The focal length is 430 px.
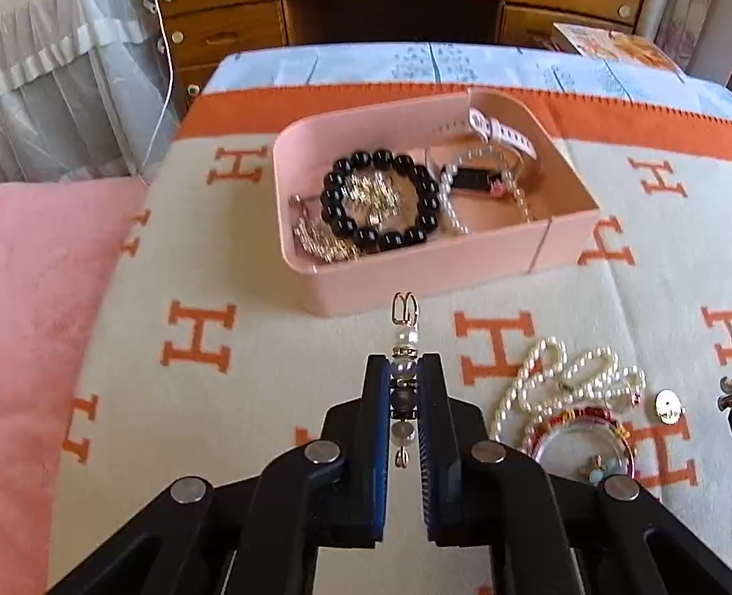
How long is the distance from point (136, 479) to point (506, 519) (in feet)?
0.699

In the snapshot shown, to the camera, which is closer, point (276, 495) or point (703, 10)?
point (276, 495)

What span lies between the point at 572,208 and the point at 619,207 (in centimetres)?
7.3

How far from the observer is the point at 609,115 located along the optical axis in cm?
33.2

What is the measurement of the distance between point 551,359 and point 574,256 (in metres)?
0.071

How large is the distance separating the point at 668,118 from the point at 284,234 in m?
0.393

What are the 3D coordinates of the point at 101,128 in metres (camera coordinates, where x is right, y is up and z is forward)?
(-0.775, 0.465, 1.003)

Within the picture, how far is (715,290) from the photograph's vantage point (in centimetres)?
23.0

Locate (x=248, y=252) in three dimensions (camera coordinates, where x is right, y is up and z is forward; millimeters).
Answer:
(-77, 29, 273)

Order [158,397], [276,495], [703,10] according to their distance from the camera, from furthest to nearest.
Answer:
[703,10], [158,397], [276,495]

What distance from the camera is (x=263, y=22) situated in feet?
2.765

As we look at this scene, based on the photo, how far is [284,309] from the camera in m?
0.250

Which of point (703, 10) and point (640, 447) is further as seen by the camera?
point (703, 10)

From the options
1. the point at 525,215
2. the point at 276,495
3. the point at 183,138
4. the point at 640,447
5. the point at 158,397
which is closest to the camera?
the point at 276,495

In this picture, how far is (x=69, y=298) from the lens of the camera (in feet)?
1.377

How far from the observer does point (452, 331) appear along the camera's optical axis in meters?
0.235

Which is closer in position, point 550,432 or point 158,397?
point 550,432

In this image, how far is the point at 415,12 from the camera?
91.7 cm

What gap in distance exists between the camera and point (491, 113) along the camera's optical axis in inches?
11.25

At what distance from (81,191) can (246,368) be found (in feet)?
1.639

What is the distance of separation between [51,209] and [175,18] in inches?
24.74

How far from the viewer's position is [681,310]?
226 millimetres

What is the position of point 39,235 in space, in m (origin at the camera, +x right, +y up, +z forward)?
(-0.469, 0.076, 0.480)
